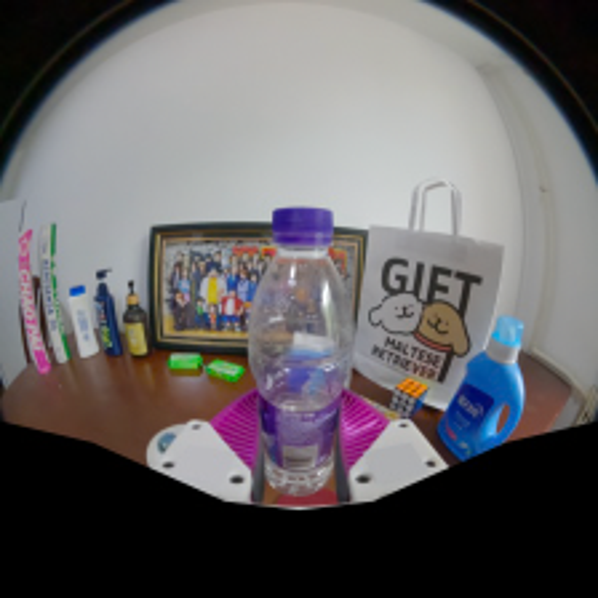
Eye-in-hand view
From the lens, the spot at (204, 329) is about 58.2 centimetres away.
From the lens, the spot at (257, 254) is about 59.1 centimetres away.
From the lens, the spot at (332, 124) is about 57.5 centimetres away.
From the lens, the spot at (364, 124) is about 58.3 centimetres away.
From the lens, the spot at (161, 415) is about 33.0 centimetres away.
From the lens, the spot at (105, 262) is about 56.8 centimetres away.
